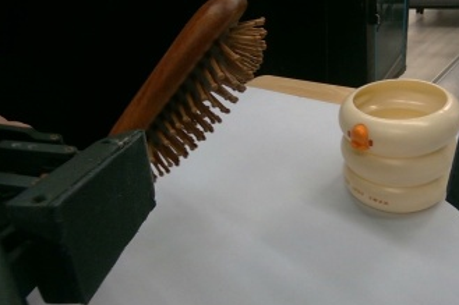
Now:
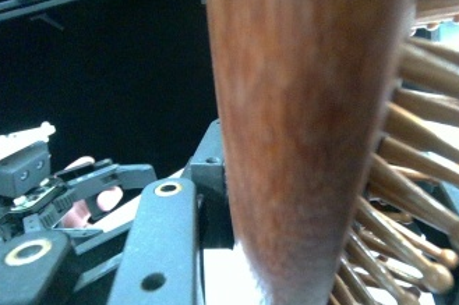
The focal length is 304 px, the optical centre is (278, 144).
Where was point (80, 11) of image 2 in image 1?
out of view
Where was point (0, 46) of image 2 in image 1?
out of view
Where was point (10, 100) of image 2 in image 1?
out of view
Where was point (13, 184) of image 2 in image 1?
out of view
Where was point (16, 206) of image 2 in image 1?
out of view
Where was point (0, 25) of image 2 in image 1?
out of view
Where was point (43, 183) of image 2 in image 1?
out of view
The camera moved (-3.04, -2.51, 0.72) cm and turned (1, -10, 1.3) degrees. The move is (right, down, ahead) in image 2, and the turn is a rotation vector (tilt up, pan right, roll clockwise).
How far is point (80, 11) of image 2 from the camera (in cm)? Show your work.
Same point in image 1: out of view, so can't triangulate
Depth by eye: about 94.4 cm
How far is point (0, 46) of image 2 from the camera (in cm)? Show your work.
Same point in image 1: out of view, so can't triangulate
Depth by eye: about 87.8 cm
